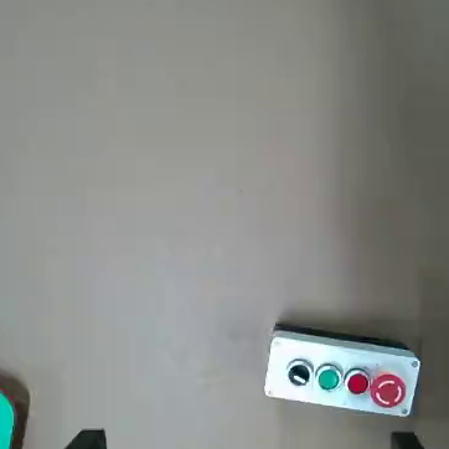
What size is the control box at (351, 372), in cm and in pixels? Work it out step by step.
Actual span ~ 16.9 cm
Edges: (269, 360), (416, 382)
Apparent span = sqrt((416 - 269)**2 + (382 - 360)**2) = 149 px
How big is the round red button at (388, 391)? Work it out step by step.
Actual span ~ 3.7 cm
Edges: (388, 373), (388, 407)
Apparent span = 407 - 373 = 34 px
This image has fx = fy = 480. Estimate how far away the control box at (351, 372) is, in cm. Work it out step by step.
Depth = focal length * actual span / apparent span = 480 * 16.9 / 149 = 54.4 cm
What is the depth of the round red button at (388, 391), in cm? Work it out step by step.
Depth = focal length * actual span / apparent span = 480 * 3.7 / 34 = 52.2 cm
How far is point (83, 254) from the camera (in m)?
0.597
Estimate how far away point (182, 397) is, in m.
0.624
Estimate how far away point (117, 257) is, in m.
0.597
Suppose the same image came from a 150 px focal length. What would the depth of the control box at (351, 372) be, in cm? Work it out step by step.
Depth = focal length * actual span / apparent span = 150 * 16.9 / 149 = 17.0 cm
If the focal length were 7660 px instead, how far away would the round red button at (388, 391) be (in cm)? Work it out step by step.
Depth = focal length * actual span / apparent span = 7660 * 3.7 / 34 = 833.6 cm
